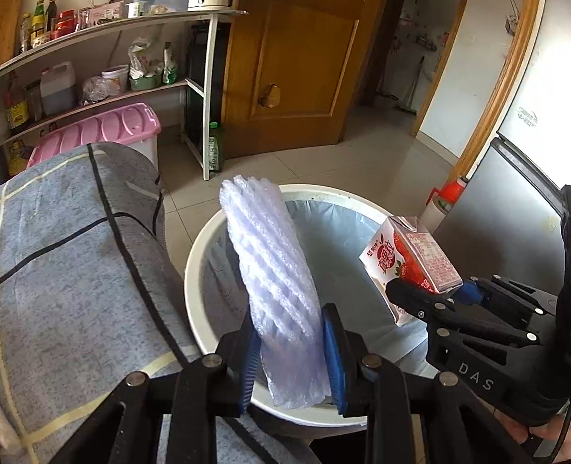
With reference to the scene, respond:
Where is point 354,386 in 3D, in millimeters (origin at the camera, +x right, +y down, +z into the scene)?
(21, 47, 66)

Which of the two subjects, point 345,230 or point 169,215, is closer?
point 345,230

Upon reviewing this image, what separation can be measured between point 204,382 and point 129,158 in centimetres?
41.2

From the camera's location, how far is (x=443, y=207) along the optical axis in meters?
0.860

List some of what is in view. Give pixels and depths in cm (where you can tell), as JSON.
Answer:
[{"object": "carton", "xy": [411, 263], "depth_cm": 15.8}, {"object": "grey checked cloth", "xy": [64, 259]}, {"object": "white trash bin", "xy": [194, 263], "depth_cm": 19.3}, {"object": "grey fridge", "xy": [516, 208]}, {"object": "white foam net sleeve", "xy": [271, 271]}]

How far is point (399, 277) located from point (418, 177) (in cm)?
167.4

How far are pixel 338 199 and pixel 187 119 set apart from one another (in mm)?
1185

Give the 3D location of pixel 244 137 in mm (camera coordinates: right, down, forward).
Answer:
(-198, -461, 1184)

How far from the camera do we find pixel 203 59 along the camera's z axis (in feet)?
2.941

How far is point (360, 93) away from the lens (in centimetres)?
239.9

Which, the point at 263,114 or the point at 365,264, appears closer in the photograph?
the point at 365,264

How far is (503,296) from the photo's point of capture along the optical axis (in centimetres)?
12.8

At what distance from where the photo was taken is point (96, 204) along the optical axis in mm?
216

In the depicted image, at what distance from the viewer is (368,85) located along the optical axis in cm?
239.7

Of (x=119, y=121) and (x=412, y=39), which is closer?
(x=119, y=121)

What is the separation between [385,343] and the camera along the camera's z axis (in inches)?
9.60

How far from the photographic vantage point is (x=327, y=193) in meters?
0.291

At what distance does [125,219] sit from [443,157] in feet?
8.202
